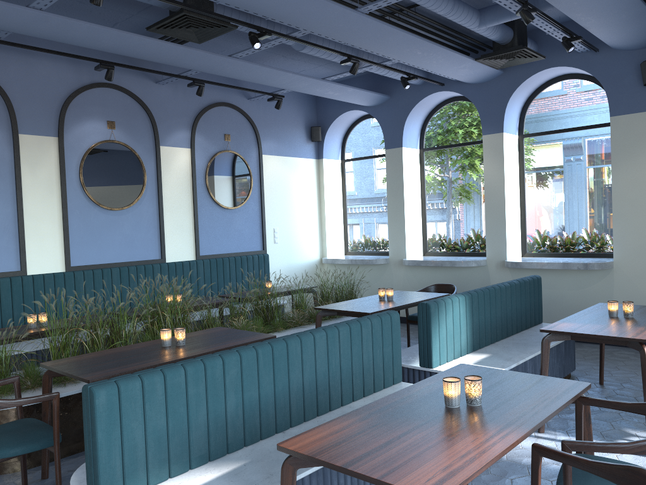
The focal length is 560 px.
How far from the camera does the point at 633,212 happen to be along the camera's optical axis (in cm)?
640

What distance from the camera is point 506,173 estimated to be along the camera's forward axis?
743 cm

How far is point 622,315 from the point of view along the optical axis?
4445mm

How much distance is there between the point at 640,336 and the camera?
3.68 meters

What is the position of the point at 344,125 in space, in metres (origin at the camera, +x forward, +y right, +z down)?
(9.58, 0.36, -2.00)

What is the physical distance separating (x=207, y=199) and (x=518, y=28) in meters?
4.54

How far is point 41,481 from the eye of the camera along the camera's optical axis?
11.8 feet

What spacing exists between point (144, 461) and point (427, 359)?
2.40m

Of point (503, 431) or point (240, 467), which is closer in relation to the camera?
point (503, 431)

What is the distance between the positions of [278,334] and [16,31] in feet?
12.0

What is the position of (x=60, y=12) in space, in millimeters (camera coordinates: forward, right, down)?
(5880, -2755, -2410)

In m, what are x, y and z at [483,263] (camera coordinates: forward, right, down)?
(7.58, 2.18, 0.28)

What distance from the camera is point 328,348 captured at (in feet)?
11.0

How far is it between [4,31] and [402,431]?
17.1 ft

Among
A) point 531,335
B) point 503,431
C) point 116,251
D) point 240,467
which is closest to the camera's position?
point 503,431

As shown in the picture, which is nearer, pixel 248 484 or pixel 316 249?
pixel 248 484

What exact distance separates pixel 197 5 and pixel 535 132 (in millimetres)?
4760

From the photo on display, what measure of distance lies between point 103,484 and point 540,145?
690 cm

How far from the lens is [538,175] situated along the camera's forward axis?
7.59 meters

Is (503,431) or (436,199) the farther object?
(436,199)

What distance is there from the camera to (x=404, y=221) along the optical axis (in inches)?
334

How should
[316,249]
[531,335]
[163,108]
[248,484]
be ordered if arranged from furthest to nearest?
[316,249]
[163,108]
[531,335]
[248,484]

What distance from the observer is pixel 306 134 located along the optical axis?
9386 millimetres
